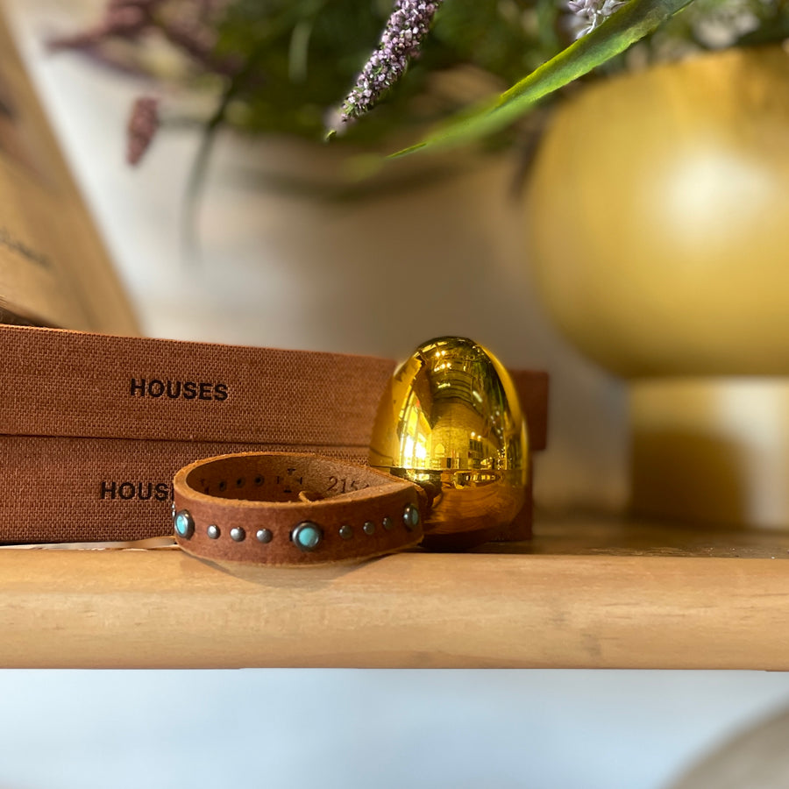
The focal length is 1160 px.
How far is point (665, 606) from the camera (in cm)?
31.5
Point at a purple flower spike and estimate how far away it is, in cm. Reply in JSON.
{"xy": [141, 128], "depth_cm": 47.8}
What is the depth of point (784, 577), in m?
0.323
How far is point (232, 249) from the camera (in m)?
0.612
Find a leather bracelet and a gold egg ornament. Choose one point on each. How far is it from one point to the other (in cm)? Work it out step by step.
Leather bracelet: at (292, 510), depth: about 31.5 cm
Gold egg ornament: at (455, 441), depth: about 36.0 cm
Offset in the image plane: about 5.0 cm
Depth offset = 36.0 - 31.5 = 4.5 cm
Straight-line distance = sqrt(offset in the image plane^2 + depth offset^2) = sqrt(5.0^2 + 4.5^2) = 6.7 cm
